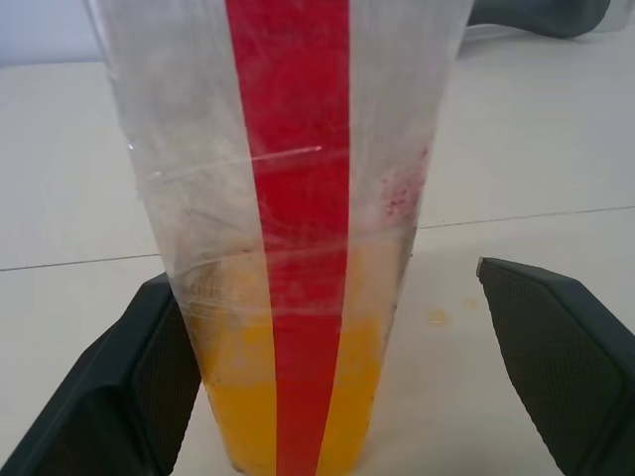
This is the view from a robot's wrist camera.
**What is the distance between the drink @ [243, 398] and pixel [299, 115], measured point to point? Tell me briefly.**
53 millimeters or so.

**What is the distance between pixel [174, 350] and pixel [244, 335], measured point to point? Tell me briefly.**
14 millimeters or so.

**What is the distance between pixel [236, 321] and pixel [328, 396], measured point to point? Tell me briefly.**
25 millimeters or so.

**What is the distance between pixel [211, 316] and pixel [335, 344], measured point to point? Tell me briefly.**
21 millimeters or so.

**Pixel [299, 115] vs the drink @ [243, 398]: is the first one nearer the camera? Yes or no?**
yes

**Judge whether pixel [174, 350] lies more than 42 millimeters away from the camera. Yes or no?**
yes

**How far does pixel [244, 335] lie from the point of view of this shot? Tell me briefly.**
66 millimeters.

